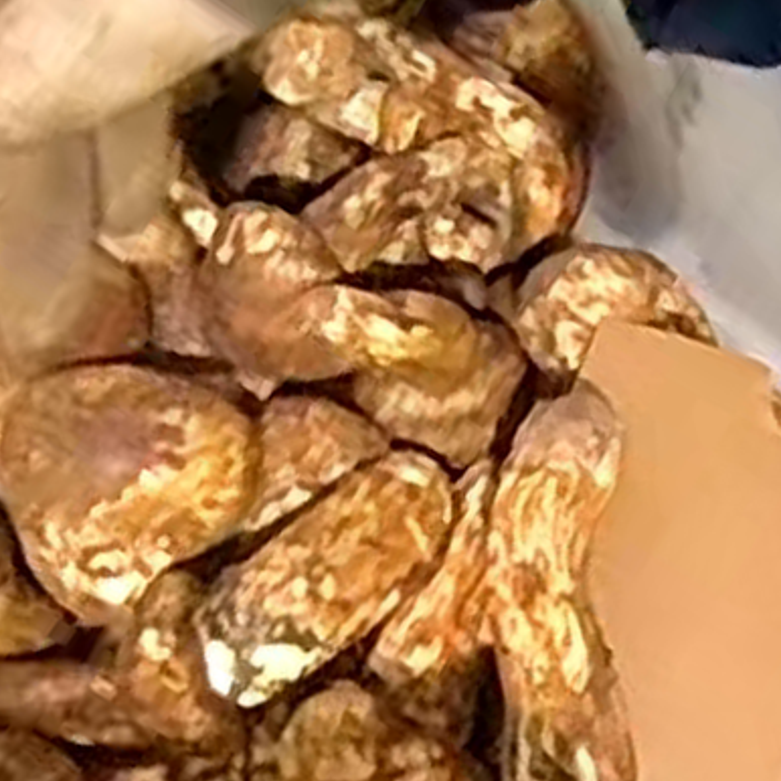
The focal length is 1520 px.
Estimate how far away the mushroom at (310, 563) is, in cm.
38.8
